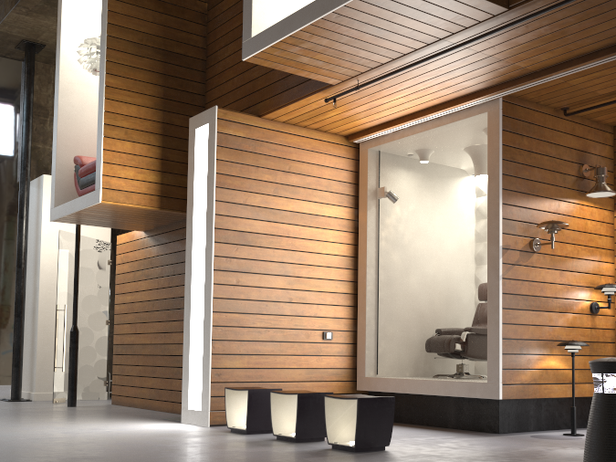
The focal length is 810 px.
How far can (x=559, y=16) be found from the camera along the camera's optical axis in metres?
5.72

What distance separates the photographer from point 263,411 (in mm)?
6902

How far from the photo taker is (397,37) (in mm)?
6174

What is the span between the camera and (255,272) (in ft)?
26.3

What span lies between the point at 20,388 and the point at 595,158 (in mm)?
8174

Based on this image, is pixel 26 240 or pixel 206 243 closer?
pixel 206 243

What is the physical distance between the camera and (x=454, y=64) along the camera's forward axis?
668cm

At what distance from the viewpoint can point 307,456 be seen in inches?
211

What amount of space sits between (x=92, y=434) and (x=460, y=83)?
4.35 m

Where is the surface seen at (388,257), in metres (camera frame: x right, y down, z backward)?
(0.88, 0.29, -8.80)

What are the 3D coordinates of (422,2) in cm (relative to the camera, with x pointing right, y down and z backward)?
(78, -153, -556)

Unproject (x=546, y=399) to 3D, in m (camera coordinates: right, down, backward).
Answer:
(2.27, 1.60, -7.51)

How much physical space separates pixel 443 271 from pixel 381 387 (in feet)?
5.78

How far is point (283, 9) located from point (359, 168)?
251cm

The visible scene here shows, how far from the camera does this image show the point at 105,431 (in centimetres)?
702

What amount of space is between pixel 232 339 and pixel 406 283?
2.19 meters

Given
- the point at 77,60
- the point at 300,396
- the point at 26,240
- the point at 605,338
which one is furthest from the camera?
the point at 26,240

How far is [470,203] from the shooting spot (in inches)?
380

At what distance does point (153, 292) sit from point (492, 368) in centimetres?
461

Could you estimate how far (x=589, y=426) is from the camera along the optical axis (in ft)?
15.2

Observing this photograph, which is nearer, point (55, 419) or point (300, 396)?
point (300, 396)

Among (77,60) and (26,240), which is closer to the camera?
(77,60)

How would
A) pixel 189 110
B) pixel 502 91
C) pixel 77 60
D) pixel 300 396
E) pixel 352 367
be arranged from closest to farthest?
pixel 300 396 → pixel 502 91 → pixel 352 367 → pixel 189 110 → pixel 77 60
